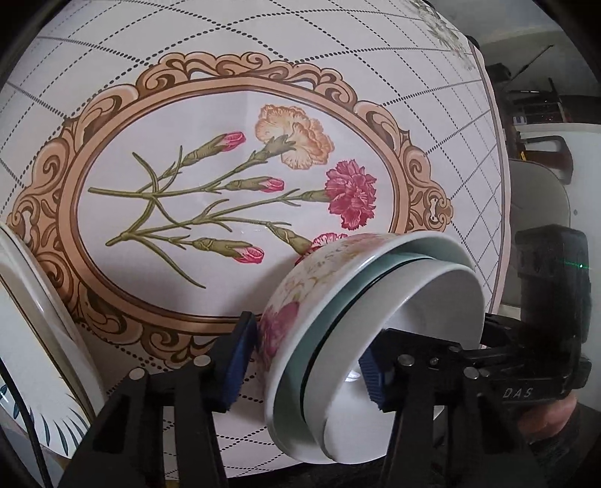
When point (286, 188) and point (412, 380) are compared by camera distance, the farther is point (286, 188).
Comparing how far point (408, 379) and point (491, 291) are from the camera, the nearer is point (408, 379).
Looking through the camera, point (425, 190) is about 7.4 inches away.
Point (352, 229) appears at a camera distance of 6.3 inches.
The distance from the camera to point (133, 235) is 4.2 inches.
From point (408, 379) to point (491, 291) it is 14.6 inches.
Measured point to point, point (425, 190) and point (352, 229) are 3.7 inches apart.
